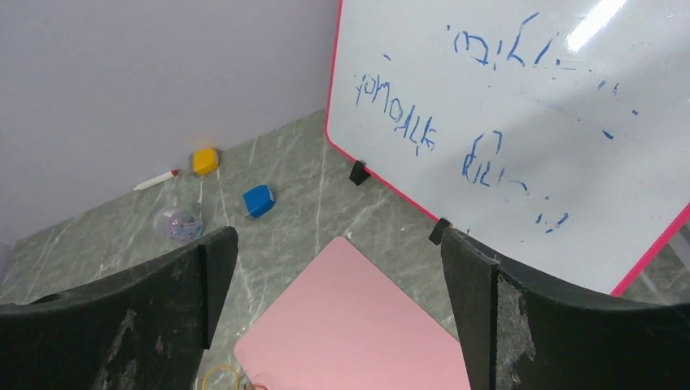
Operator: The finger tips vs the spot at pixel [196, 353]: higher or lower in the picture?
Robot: higher
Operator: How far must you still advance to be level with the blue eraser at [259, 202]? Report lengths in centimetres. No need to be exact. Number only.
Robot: 27
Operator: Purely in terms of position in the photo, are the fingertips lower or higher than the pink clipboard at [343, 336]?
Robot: higher
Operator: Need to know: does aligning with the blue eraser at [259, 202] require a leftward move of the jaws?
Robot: yes
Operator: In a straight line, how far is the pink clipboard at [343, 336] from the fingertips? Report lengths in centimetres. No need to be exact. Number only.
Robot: 33
